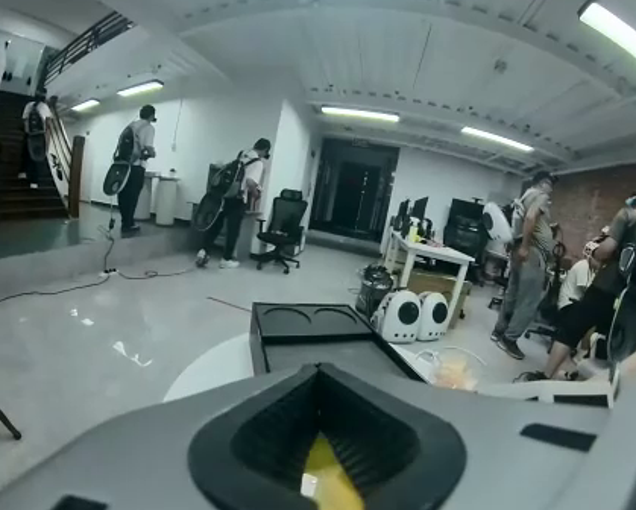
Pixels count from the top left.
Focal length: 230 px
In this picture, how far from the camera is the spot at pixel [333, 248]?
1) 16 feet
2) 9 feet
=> 1
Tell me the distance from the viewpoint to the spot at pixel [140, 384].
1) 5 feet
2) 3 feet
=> 2
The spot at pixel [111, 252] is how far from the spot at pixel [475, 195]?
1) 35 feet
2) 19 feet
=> 2
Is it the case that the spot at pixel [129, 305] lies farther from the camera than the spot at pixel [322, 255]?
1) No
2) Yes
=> 1
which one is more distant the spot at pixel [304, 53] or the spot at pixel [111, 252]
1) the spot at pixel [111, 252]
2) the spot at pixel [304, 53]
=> 2
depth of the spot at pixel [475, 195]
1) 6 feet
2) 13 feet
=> 2
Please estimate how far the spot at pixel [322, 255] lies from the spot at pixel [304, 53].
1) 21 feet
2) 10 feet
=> 2
